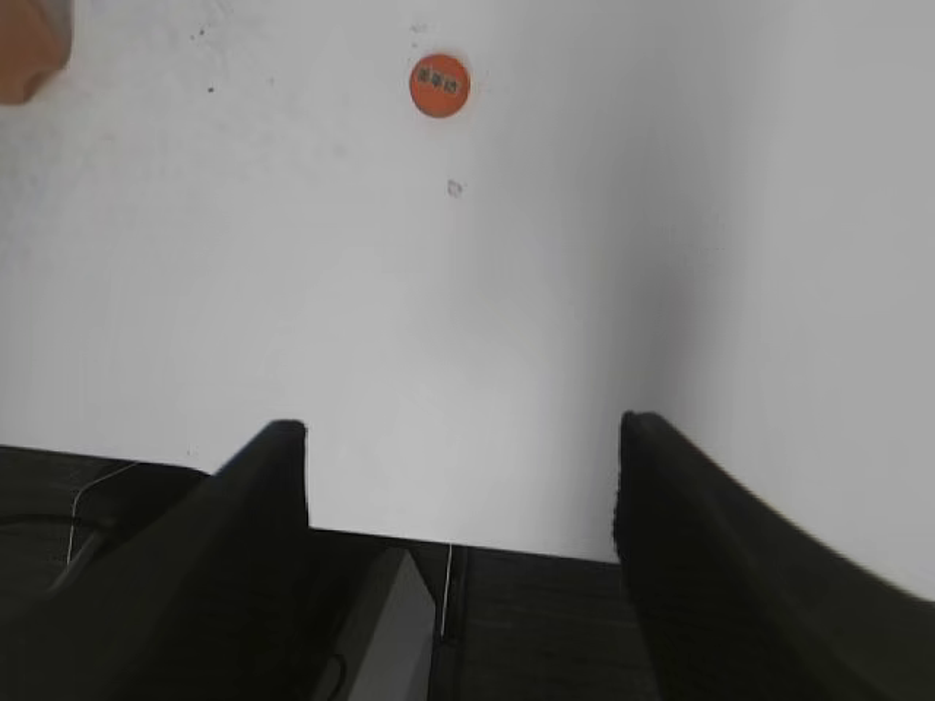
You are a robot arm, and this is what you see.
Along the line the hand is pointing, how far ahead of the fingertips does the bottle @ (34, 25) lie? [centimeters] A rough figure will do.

Roughly 28 cm.

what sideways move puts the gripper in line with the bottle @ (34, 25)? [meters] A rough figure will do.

About 0.20 m left.

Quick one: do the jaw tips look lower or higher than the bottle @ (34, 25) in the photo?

In the photo, the jaw tips appear lower than the bottle @ (34, 25).

